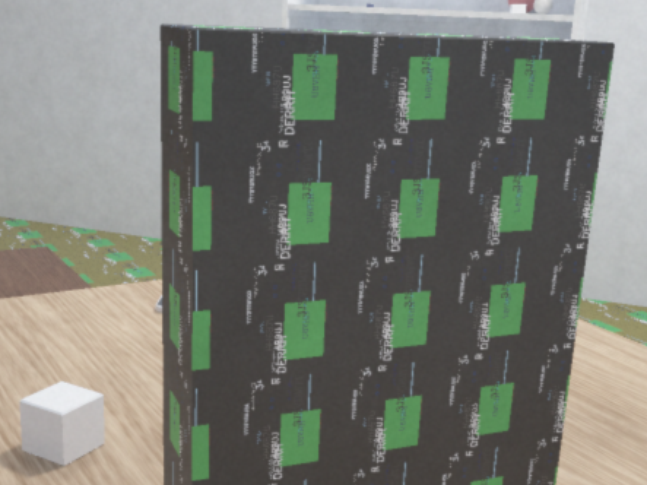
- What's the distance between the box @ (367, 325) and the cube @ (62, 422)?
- About 30.6 centimetres
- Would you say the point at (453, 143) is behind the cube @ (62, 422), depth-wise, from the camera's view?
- Nope
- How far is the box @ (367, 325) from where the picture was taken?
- About 39.9 centimetres
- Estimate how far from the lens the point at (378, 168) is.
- About 38.1 centimetres
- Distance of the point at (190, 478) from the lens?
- About 38.6 centimetres
